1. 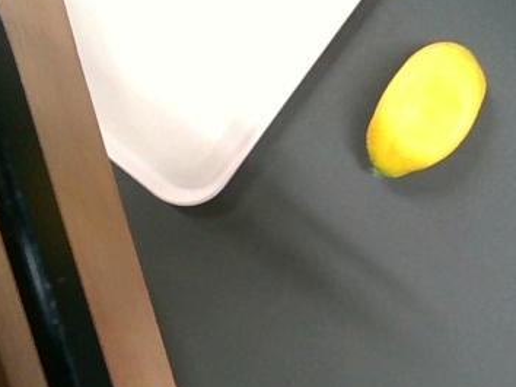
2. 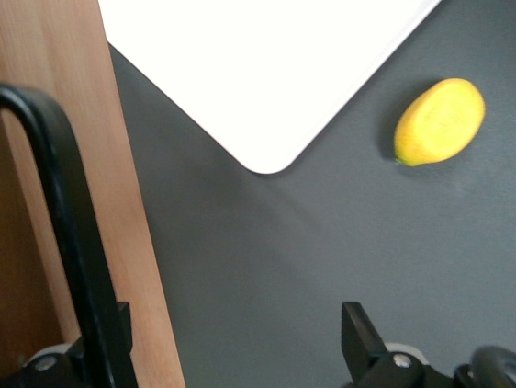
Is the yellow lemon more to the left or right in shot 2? right
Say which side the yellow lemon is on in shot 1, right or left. right
